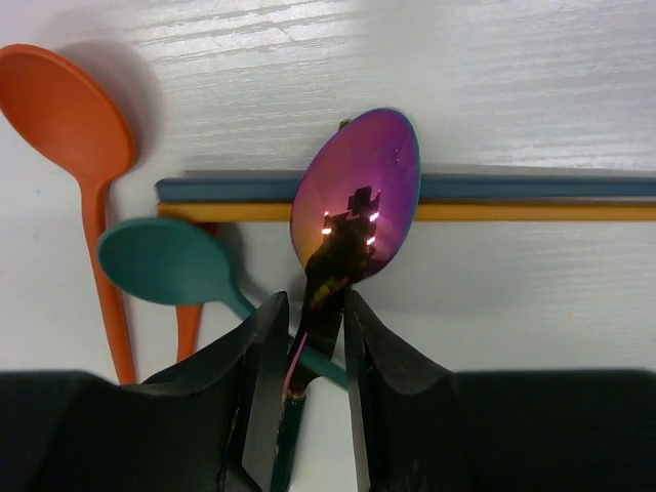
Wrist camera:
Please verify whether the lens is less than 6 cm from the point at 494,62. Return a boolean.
False
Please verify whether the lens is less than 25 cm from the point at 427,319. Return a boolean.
True
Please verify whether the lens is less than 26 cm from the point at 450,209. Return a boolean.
True
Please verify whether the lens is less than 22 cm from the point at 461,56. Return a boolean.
True
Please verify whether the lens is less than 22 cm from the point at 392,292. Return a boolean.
True
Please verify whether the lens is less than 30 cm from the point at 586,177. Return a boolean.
True
